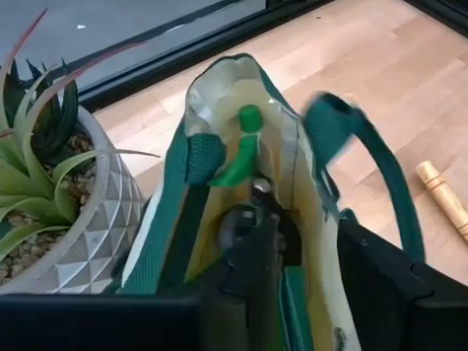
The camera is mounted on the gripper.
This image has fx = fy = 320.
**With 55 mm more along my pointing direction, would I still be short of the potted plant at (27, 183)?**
no

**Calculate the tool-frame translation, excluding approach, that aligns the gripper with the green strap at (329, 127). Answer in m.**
right: 0.014 m, up: 0.027 m

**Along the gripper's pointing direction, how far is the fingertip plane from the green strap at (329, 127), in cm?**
4.8 cm

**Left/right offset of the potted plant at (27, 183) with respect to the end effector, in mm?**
left: 112 mm

